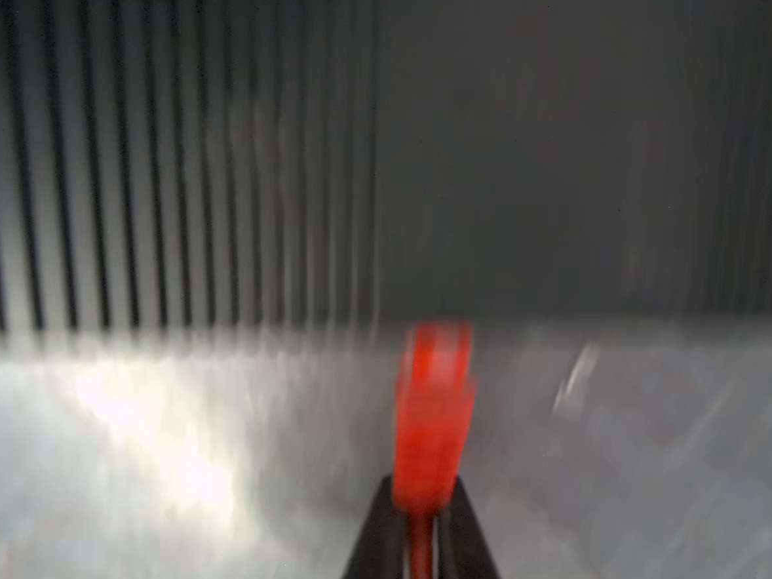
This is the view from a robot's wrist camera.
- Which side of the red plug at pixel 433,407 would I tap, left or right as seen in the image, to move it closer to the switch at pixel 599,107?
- left
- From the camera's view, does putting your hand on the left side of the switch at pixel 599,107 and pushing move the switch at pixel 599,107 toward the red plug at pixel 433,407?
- no
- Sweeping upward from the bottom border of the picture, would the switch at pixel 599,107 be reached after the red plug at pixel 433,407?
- yes
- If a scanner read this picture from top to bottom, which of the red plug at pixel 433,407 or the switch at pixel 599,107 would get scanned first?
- the switch
